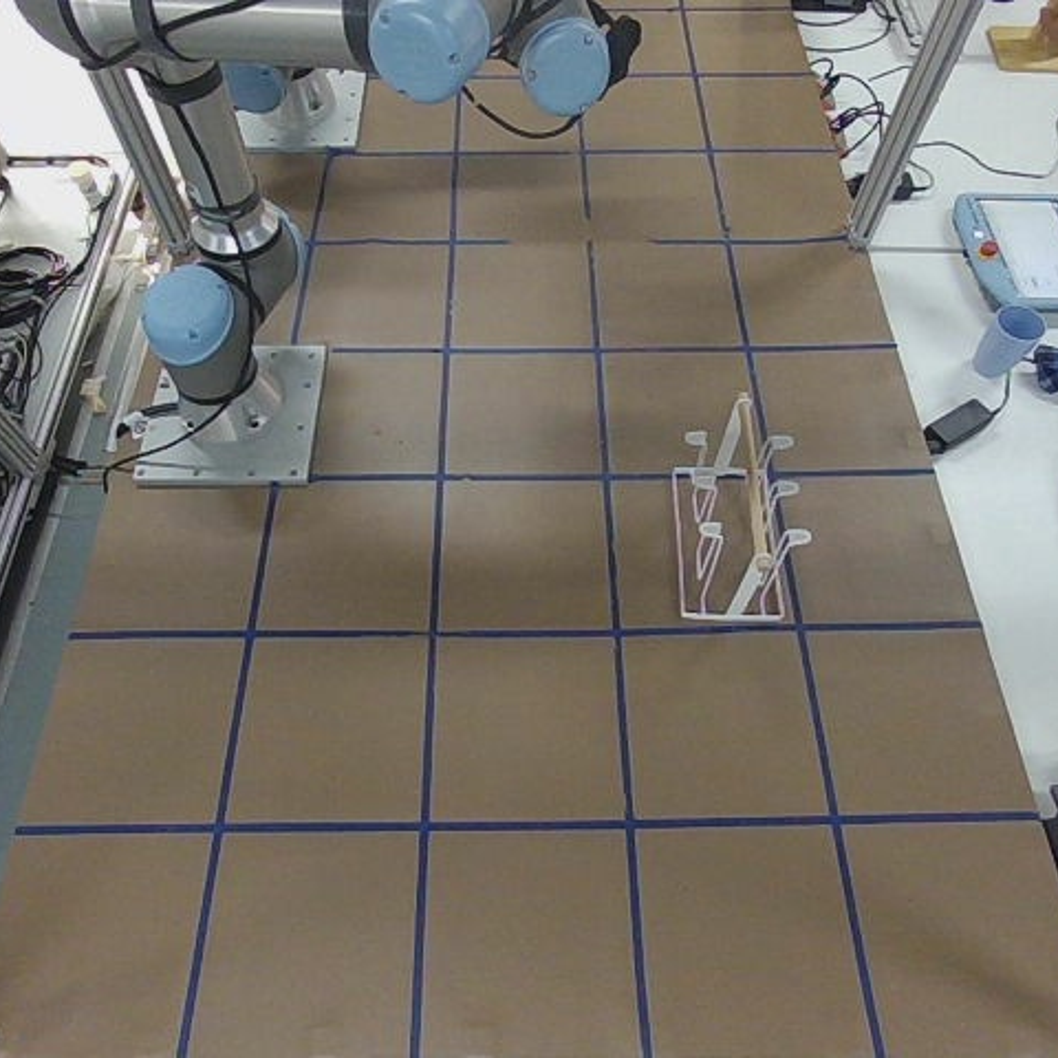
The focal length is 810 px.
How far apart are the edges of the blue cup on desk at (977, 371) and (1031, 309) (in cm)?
12.3
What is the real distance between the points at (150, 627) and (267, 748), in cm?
23.7
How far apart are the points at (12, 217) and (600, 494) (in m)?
2.234
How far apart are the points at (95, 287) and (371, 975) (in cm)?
206.6
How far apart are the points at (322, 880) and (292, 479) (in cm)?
54.3
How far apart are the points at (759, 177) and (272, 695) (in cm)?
123.5
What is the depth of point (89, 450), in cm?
216.4
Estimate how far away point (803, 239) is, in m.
1.415
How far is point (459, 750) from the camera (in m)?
0.989
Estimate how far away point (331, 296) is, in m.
1.359
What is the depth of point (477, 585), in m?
1.098
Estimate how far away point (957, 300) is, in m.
1.449
